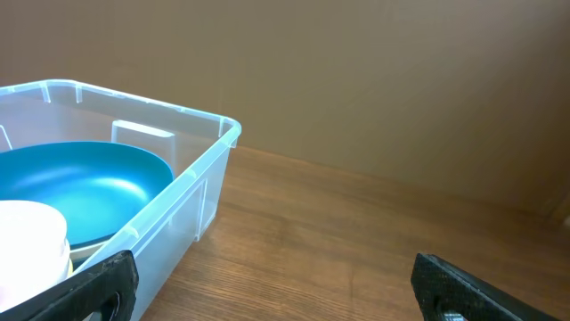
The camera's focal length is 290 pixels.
Input: Give the distance from the end effector fingertips to the blue bowl located at x=95, y=178. I need it in cm.
Output: That's about 37 cm.
Input: my fingertips and the container located at x=54, y=111: how far apart (cm)?
Output: The gap is 44 cm.
